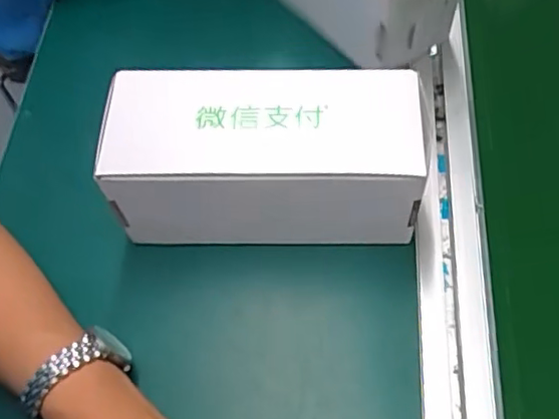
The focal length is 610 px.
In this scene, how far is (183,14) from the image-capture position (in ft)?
1.689

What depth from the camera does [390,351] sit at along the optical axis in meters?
0.367

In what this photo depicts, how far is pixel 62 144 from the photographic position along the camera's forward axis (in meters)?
0.473

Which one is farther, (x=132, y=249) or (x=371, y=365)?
(x=132, y=249)

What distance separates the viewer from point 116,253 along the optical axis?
41.2cm

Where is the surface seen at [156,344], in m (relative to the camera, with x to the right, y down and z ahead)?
(-0.076, 0.084, 0.382)

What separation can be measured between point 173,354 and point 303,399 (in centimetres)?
8.5

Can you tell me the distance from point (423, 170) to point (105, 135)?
0.177m

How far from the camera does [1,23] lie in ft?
2.351

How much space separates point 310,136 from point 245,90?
0.049 meters

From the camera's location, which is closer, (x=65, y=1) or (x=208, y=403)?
(x=208, y=403)

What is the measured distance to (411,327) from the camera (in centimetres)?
37.8

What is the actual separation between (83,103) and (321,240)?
0.229 metres

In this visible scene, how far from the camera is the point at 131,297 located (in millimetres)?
397

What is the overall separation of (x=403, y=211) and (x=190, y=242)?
143 millimetres

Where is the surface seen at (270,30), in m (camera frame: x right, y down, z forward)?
(-0.007, -0.144, 0.494)

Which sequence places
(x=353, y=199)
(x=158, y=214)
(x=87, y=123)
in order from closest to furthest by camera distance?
1. (x=353, y=199)
2. (x=158, y=214)
3. (x=87, y=123)

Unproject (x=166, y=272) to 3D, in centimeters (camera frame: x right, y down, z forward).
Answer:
(-7.4, 4.1, 40.3)

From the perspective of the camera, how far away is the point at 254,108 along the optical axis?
1.140 ft

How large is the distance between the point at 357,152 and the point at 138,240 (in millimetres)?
165

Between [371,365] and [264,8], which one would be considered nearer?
[371,365]

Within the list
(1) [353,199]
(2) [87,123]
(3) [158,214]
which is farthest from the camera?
(2) [87,123]

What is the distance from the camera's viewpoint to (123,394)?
0.326 m
